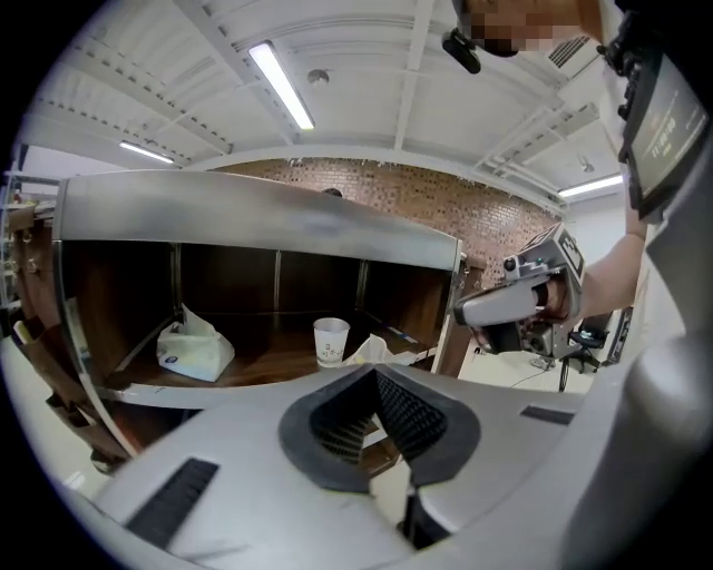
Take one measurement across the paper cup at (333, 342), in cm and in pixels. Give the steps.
Physical size ≈ 5.9 cm
Edges: (315, 342), (345, 342)
Size in pixels = 345 − 315 = 30 px
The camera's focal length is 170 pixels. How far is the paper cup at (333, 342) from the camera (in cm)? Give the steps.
Distance from the camera = focal length × physical size / size in pixels = 170 × 5.9 / 30 = 33.4 cm
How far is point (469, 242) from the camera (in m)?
2.294
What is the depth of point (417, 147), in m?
2.023
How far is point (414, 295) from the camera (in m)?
0.506
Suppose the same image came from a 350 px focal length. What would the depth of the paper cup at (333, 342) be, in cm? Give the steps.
Distance from the camera = focal length × physical size / size in pixels = 350 × 5.9 / 30 = 68.8 cm
